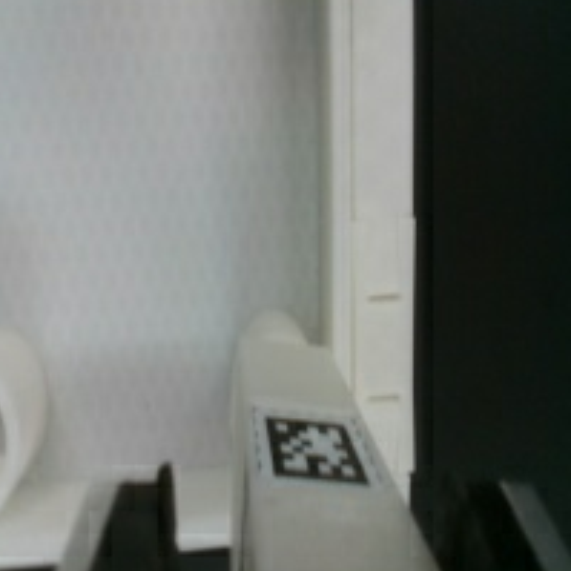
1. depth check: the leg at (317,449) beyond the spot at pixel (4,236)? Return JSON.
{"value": false}
